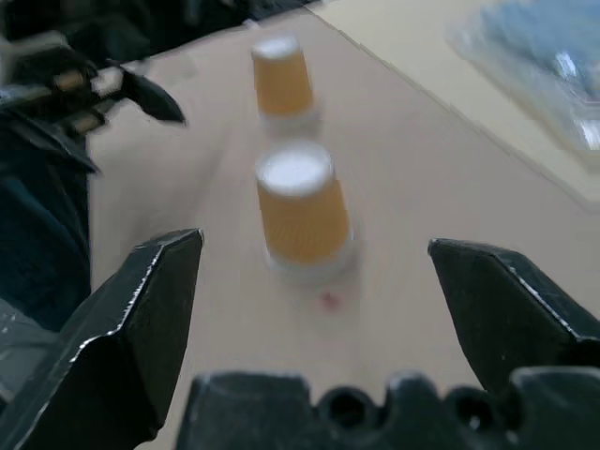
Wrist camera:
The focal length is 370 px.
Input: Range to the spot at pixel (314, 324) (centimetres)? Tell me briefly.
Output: Roughly 25.3 centimetres from the viewpoint.
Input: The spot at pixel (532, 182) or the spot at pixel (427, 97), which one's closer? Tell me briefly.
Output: The spot at pixel (532, 182), it seems.
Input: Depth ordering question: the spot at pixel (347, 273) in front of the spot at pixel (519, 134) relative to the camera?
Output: yes
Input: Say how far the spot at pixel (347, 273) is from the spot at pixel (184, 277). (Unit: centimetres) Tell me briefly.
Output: approx 20.4 centimetres
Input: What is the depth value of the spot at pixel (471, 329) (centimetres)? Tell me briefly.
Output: Depth: 8.3 centimetres.
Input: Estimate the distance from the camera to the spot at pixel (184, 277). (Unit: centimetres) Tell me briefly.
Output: 8.3 centimetres.
